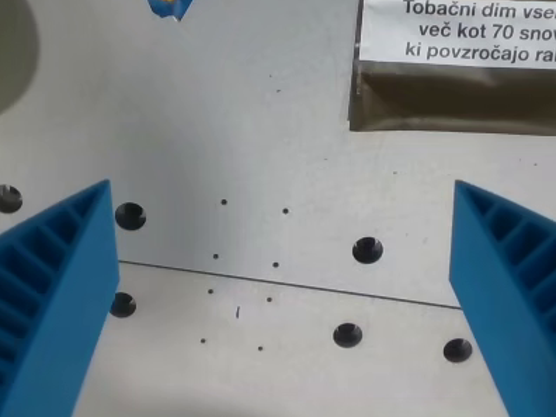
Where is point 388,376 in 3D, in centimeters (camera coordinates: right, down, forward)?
(7.0, 10.6, 53.8)

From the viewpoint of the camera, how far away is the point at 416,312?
0.518m

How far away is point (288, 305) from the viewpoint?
1.695 ft

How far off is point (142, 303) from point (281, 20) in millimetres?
193

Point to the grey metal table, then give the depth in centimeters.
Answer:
(256,125), 46.8 centimeters

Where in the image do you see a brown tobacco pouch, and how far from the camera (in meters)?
[496,27], 0.437 meters

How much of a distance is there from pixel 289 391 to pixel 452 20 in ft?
0.830

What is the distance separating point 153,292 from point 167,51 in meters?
0.150

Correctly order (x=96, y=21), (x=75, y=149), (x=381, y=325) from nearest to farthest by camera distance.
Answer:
(x=96, y=21), (x=75, y=149), (x=381, y=325)

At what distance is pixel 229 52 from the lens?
17.71 inches

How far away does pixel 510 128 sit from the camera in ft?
1.505

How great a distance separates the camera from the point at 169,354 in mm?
533

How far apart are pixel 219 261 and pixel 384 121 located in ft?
0.427

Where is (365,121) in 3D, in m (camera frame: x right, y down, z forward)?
(0.048, -0.047, 0.459)

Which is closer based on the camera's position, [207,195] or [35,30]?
[35,30]

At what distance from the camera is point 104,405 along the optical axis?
0.550m

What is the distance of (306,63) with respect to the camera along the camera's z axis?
452 mm

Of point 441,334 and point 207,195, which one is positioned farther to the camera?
point 441,334

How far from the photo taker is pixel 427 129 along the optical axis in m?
0.461
